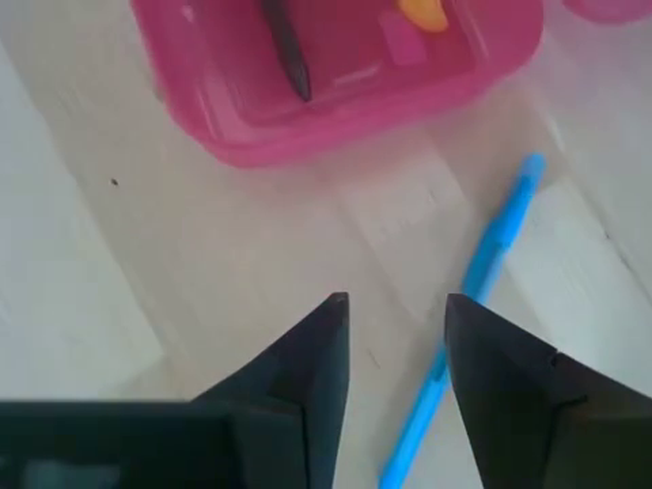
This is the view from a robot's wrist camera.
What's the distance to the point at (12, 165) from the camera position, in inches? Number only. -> 7.8
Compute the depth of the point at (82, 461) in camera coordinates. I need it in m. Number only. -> 0.036
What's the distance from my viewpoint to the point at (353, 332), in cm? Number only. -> 18.6
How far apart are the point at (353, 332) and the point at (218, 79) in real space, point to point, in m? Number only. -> 0.126
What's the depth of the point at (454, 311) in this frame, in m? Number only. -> 0.092
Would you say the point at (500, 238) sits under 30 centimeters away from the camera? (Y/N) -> Y
